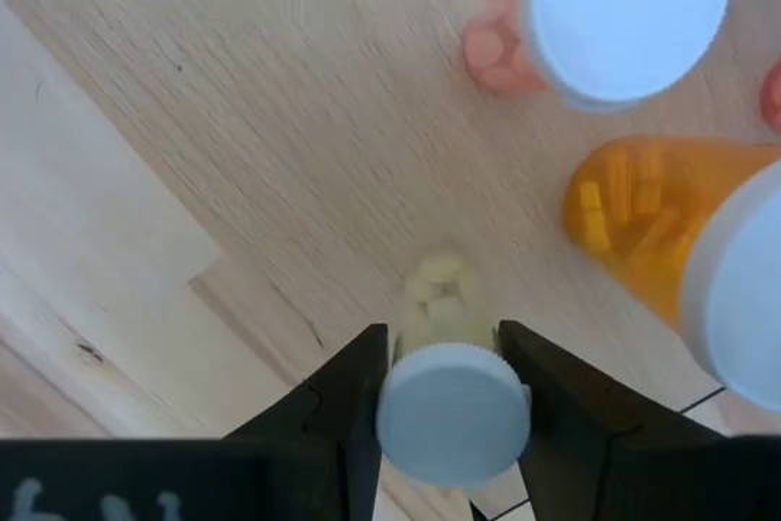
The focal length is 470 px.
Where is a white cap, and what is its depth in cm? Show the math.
Position in the image: (453, 410)
Edge pixels: (378, 415), (528, 415)
Span in pixels = 528 - 378 = 150 px
Actual span ~ 2.5 cm
Distance = focal length * actual span / span in pixels = 470 * 2.5 / 150 = 7.8 cm
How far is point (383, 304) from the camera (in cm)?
14.8
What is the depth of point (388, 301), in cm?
14.8
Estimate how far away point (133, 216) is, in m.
0.18
